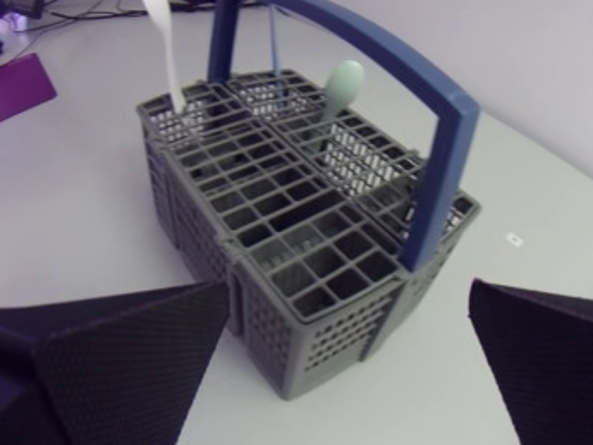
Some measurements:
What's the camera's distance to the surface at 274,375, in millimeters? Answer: 240 mm.
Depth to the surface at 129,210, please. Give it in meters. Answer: 0.360 m.
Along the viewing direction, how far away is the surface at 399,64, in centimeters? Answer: 14.9 cm.
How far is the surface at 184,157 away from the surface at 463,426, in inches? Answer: 10.6 in.
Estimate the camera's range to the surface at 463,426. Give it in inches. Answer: 9.5 in.
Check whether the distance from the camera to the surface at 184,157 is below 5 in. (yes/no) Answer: No.
